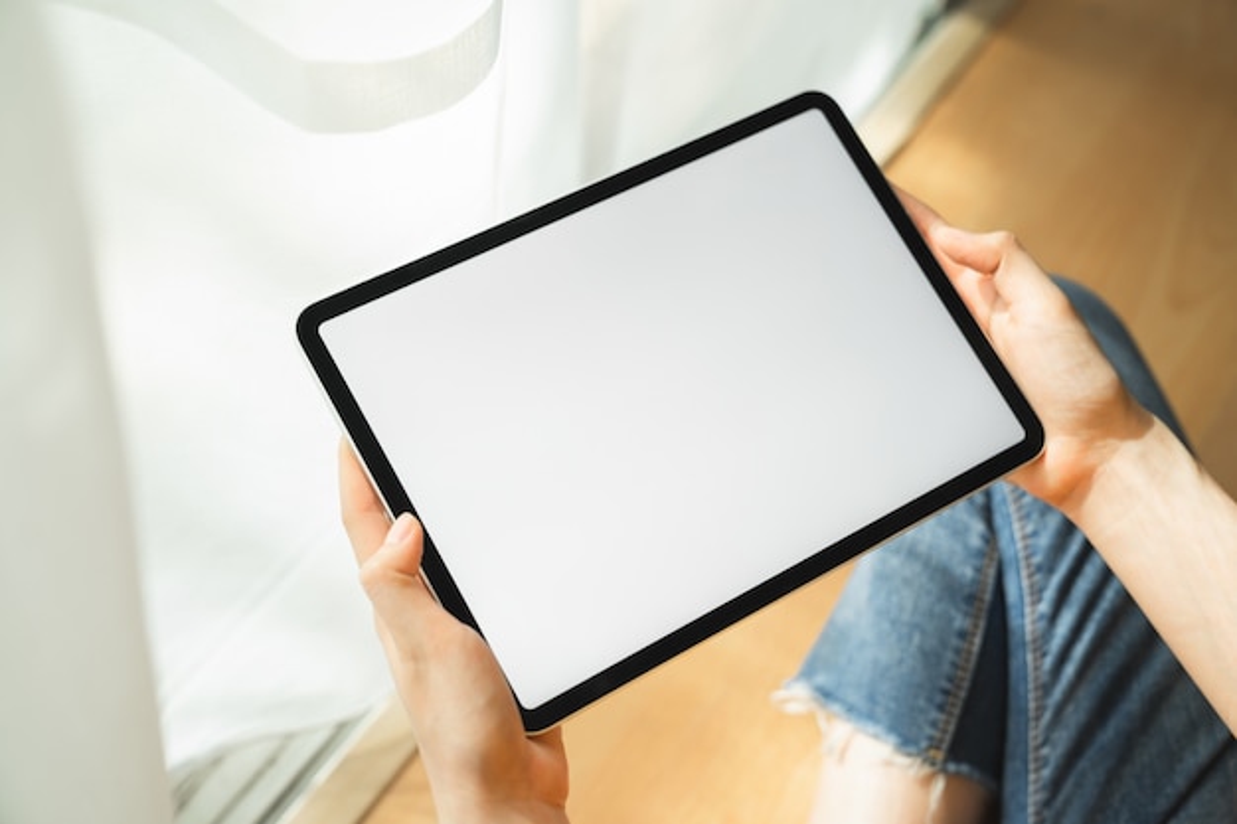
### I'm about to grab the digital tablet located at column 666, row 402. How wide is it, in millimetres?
268 mm

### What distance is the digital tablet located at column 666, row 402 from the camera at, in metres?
0.792 m

